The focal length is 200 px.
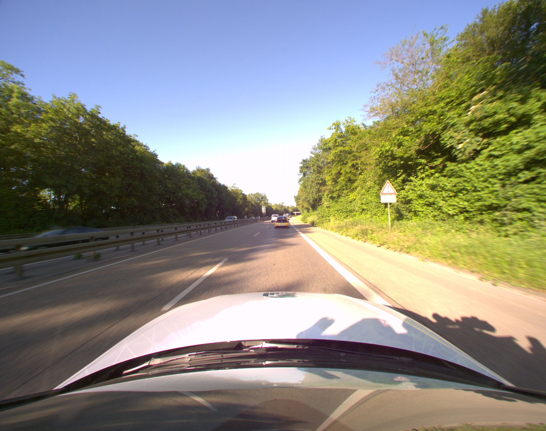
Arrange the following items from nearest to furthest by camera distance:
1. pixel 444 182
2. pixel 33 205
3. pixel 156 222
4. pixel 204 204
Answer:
pixel 444 182, pixel 33 205, pixel 156 222, pixel 204 204

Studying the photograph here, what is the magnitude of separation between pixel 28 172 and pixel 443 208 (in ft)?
110

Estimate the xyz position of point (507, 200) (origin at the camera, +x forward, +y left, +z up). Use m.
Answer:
(7.16, -8.09, 0.49)

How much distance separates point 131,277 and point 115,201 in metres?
29.5

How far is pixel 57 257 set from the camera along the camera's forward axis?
5853 mm

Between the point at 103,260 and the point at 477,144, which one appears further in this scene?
the point at 477,144

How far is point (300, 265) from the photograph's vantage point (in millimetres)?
6157

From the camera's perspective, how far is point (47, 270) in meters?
6.47

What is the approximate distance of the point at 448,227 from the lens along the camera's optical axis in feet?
30.5

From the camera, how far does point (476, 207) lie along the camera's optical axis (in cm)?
853

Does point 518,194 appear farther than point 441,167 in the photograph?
No

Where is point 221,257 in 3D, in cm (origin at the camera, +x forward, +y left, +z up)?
(756, 203, -157)

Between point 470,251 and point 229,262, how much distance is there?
6.78 metres

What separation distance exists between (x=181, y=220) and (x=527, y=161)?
48377mm

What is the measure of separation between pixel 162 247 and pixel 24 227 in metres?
19.7

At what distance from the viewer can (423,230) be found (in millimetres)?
9003

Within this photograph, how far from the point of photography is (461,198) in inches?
366

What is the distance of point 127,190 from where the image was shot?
2775cm

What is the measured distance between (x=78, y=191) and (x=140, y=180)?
11.8 meters

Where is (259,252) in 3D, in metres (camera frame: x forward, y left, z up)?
(8.38, 0.71, -1.56)

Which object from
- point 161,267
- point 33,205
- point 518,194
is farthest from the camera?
point 33,205

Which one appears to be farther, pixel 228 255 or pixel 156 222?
pixel 156 222

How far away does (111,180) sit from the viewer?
22.2 metres
